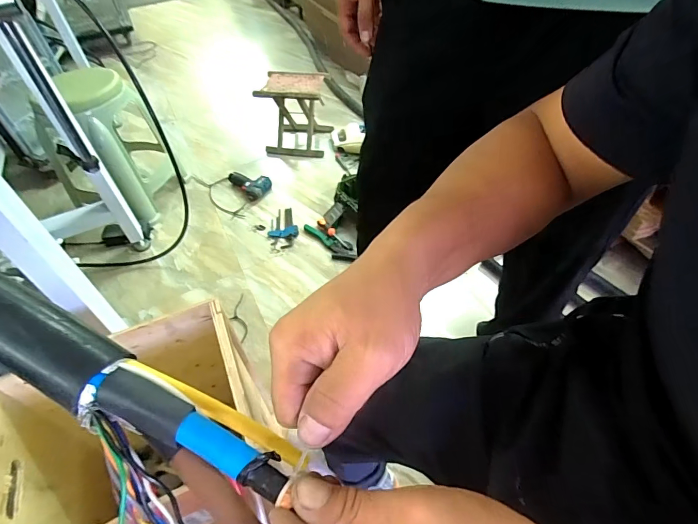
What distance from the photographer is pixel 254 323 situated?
1.23 metres

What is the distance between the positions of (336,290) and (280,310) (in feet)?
3.51

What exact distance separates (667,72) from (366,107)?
1.345ft

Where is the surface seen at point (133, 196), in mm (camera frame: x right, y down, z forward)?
(-837, -256, 1537)

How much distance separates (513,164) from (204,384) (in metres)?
0.76

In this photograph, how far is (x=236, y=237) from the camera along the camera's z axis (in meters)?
1.50

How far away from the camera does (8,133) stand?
180.0cm

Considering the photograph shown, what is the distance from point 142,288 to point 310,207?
686 mm

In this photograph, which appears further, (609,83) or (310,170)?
(310,170)

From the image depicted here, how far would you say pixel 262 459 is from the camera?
19.0cm

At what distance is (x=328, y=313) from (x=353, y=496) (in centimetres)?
8.3

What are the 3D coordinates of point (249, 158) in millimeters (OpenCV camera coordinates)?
(-571, -592, 2264)

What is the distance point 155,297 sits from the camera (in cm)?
134.8

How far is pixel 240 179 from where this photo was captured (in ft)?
5.72

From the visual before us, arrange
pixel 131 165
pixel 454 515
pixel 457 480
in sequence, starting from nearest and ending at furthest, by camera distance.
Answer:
pixel 454 515
pixel 457 480
pixel 131 165

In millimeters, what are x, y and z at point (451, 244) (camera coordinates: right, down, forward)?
(68, -12, 263)

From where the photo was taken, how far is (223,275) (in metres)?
1.39

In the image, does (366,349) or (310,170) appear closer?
(366,349)

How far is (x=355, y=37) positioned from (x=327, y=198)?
3.411 ft

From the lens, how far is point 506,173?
0.915 ft

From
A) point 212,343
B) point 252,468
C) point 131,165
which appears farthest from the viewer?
point 131,165

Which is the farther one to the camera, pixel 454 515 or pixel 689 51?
pixel 689 51

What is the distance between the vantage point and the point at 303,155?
1.86 m
